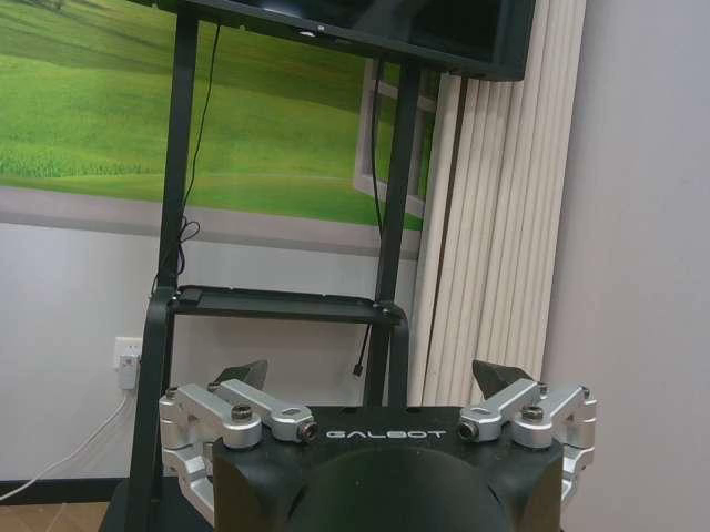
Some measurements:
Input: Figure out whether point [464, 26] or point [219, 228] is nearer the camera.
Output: The nearer one is point [464, 26].
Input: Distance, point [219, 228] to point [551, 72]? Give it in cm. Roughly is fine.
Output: Best guess: 92 centimetres.
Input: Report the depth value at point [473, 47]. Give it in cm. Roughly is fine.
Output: Approximately 95 centimetres.
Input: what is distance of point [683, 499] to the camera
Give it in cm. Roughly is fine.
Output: Somewhere near 83 centimetres.
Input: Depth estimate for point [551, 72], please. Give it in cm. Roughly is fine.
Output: 107 centimetres or so.
